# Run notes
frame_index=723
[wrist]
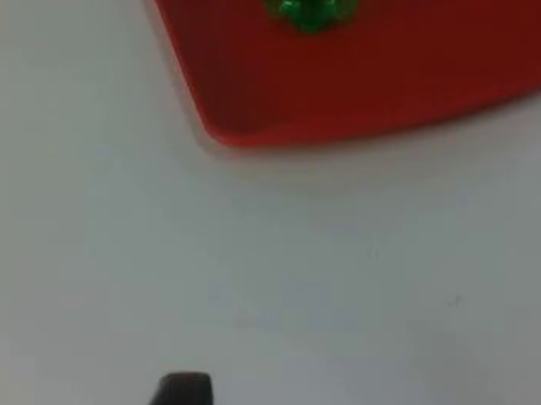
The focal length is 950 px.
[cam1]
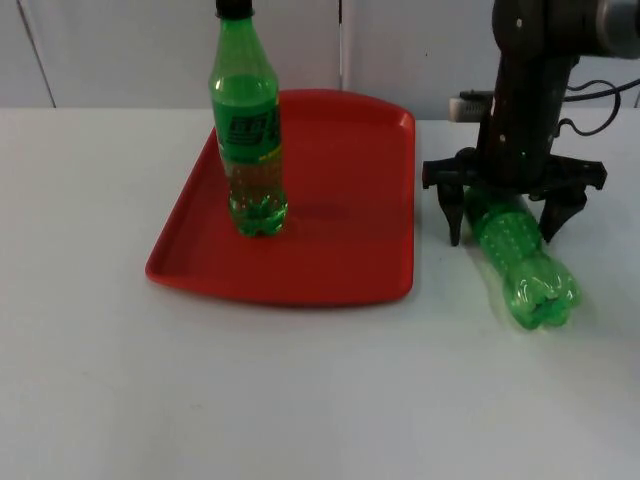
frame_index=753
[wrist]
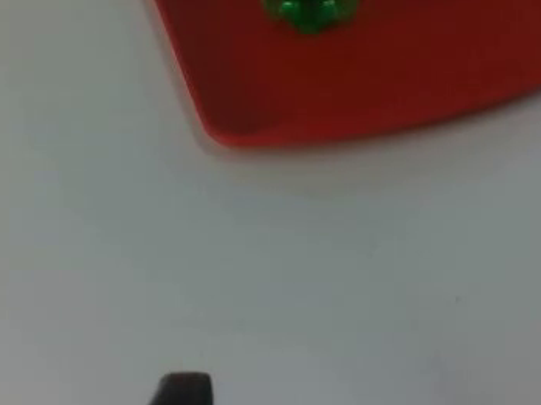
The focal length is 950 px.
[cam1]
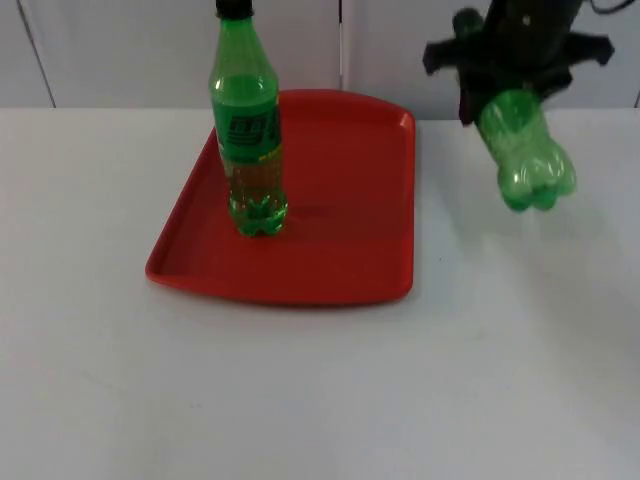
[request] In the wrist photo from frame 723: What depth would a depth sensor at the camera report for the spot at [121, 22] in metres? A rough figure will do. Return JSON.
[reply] {"result_m": 0.60}
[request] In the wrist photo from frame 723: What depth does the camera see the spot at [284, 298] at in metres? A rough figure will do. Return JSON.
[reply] {"result_m": 0.47}
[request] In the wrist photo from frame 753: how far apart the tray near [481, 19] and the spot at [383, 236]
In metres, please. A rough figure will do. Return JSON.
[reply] {"result_m": 0.18}
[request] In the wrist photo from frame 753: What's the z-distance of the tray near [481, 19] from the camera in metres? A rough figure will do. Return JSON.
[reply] {"result_m": 0.59}
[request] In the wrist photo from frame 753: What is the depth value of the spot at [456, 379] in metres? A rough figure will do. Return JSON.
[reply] {"result_m": 0.44}
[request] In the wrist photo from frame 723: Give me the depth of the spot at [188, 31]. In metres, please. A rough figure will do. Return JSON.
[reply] {"result_m": 0.59}
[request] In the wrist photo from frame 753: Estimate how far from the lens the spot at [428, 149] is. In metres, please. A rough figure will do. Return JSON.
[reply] {"result_m": 0.53}
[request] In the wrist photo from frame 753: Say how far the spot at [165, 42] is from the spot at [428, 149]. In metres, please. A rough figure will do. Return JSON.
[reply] {"result_m": 0.18}
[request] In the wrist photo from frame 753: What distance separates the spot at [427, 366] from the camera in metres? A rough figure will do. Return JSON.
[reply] {"result_m": 0.45}
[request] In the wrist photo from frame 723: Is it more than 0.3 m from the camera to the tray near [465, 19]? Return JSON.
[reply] {"result": true}
